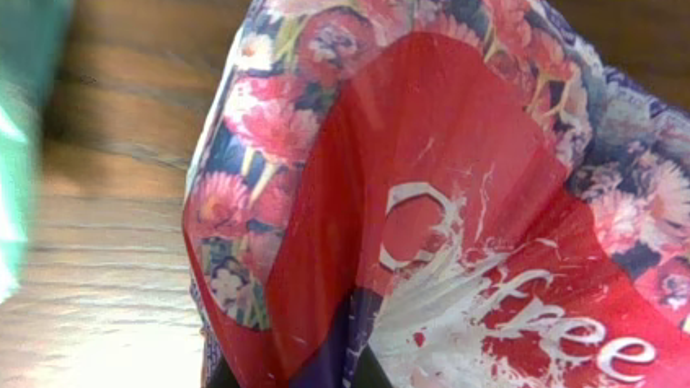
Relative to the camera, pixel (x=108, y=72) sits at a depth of 5.7 inches.
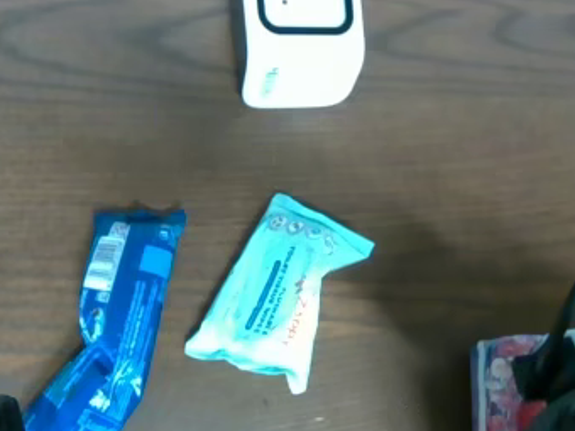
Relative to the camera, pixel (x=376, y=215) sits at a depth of 16.9 inches.
